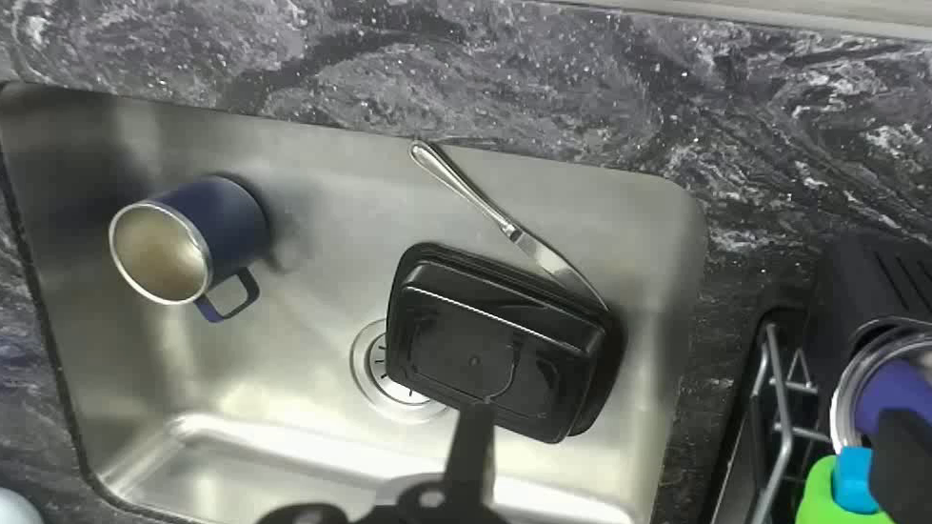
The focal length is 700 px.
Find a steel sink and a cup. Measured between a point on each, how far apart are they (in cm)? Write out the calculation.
Steel sink: at (302, 401), depth ≈ 75.2 cm
Cup: at (203, 234), depth ≈ 58.4 cm
Offset in the image plane ≈ 15.4 cm
Depth offset = 75.2 - 58.4 = 16.8 cm
Distance = √(offset in the image plane² + depth offset²) = √(15.4² + 16.8²) = 22.8 cm
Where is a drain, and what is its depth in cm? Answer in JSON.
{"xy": [378, 386], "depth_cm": 72.4}
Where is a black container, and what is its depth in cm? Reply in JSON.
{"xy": [503, 343], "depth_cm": 63.3}
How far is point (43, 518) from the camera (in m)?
0.73
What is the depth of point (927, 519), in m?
0.14
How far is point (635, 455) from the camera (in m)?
0.69
